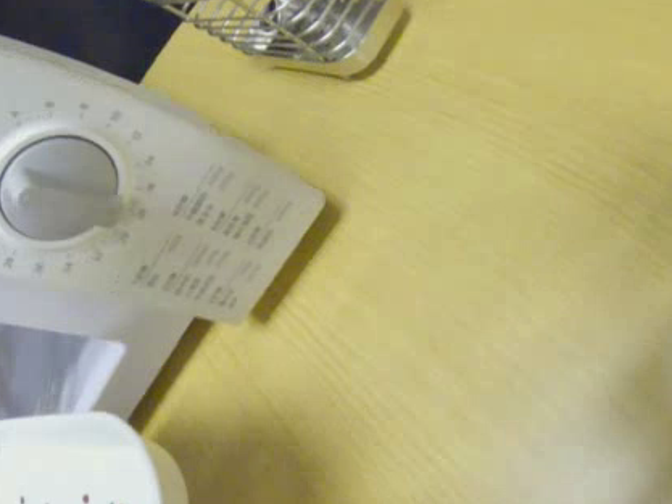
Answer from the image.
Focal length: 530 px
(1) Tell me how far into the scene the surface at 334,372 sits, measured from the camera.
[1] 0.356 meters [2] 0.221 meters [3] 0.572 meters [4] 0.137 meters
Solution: [2] 0.221 meters
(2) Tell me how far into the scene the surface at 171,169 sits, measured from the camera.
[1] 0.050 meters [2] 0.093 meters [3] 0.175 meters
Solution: [3] 0.175 meters
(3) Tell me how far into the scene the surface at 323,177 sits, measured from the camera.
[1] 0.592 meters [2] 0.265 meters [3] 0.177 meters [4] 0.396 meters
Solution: [2] 0.265 meters
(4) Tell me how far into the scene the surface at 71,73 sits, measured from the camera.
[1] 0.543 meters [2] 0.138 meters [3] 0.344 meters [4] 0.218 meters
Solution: [2] 0.138 meters
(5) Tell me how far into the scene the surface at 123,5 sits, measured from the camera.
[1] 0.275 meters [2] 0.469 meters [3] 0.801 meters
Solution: [2] 0.469 meters
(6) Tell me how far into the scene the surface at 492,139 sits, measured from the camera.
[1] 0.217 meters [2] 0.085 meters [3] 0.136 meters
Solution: [1] 0.217 meters
